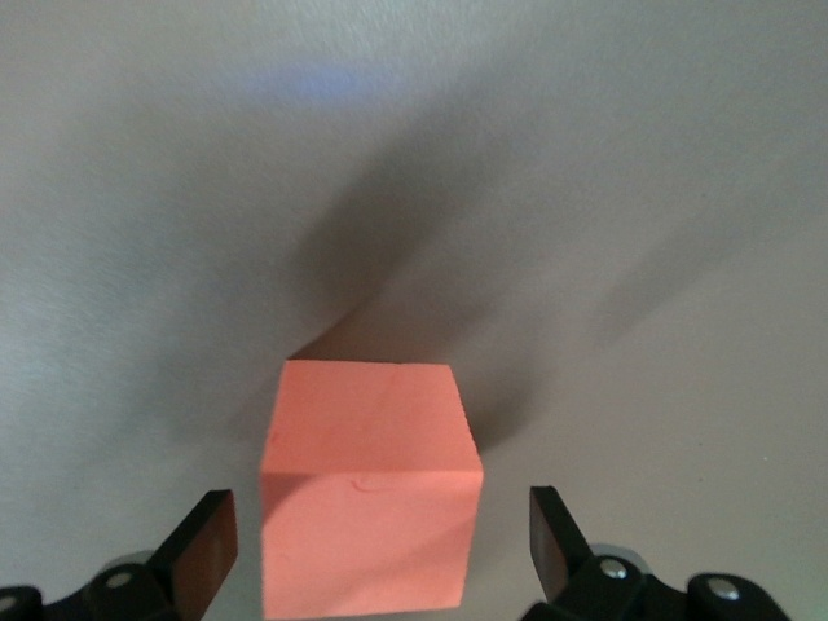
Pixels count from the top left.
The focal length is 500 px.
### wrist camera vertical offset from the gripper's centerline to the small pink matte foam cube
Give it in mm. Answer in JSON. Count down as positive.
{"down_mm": -19}

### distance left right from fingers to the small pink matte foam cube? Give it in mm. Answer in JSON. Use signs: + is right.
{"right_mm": -2}

